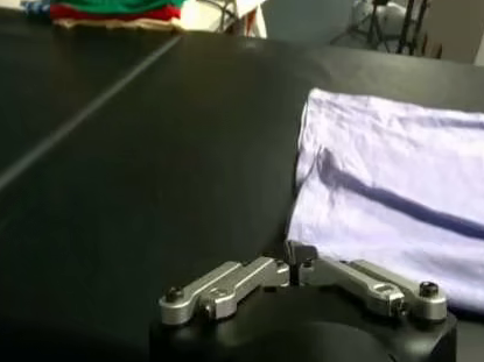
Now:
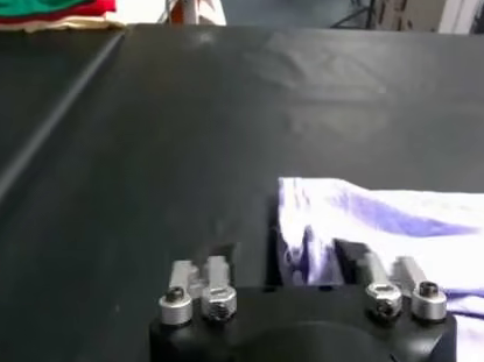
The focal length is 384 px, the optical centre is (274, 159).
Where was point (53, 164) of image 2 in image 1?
[118, 111]
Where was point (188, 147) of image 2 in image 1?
[226, 113]
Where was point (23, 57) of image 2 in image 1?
[102, 43]
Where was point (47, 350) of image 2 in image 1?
[102, 216]
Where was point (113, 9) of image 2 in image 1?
[178, 17]
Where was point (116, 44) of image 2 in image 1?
[174, 44]
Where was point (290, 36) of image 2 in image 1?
[325, 51]
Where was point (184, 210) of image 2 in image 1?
[218, 150]
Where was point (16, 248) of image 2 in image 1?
[85, 156]
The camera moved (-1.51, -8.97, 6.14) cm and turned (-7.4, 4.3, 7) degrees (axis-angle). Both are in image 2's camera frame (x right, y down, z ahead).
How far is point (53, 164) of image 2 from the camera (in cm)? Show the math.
Same point in image 1: (118, 111)
Lens distortion: small
Corrected for the turn = (118, 111) rotated by (7.4, -4.3, -7) degrees = (71, 80)
Parallax in y = 80 - 164 = -84 px
Pixels from centre = 80 - 159 = -79 px
Depth = (focal length × move down - pixels from centre × move ahead) / parallax = (384 × (-8.97) - (-79) × 6.14) / (-84) = (-3444.48 - (-485.06)) / (-84) = -2959.42 / (-84) = 35.2 cm
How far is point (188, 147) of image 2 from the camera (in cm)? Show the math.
Same point in image 1: (226, 113)
Lens distortion: small
Corrected for the turn = (226, 113) rotated by (7.4, -4.3, -7) degrees = (186, 69)
Parallax in y = 69 - 147 = -78 px
Pixels from centre = 69 - 159 = -90 px
Depth = (focal length × move down - pixels from centre × move ahead) / parallax = (384 × (-8.97) - (-90) × 6.14) / (-78) = (-3444.48 - (-552.6)) / (-78) = -2891.88 / (-78) = 37.1 cm
